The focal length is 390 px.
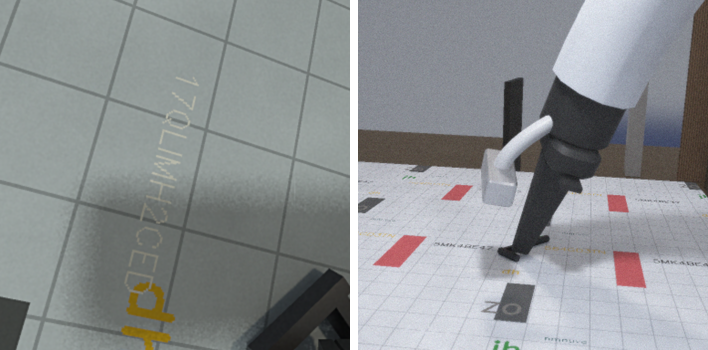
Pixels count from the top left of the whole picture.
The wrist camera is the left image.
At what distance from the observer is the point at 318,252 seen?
95mm

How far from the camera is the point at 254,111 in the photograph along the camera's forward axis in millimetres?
97

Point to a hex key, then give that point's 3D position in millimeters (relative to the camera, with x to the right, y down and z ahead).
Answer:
[309,315], at (30, 31, 85)

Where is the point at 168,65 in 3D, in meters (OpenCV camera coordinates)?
(-0.001, -0.026, 0.092)

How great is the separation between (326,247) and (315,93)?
0.133 feet

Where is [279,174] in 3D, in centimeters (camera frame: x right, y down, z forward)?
(2.6, 0.0, 9.6)

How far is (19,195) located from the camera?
0.260 ft

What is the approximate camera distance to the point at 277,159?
0.096m

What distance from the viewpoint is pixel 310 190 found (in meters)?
0.098

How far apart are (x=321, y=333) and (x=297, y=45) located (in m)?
0.074

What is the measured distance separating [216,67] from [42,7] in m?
0.042

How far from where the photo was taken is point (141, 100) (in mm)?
89

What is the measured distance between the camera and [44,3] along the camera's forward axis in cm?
8.7

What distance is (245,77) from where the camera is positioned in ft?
0.320
